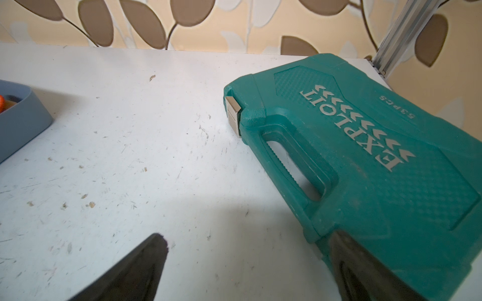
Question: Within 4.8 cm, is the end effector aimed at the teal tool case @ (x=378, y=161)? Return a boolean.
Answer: False

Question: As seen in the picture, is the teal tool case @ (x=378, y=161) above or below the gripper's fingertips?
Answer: In the picture, the teal tool case @ (x=378, y=161) is above the gripper's fingertips.

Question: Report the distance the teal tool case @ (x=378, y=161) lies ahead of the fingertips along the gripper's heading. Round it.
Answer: 6 cm along the approach axis.

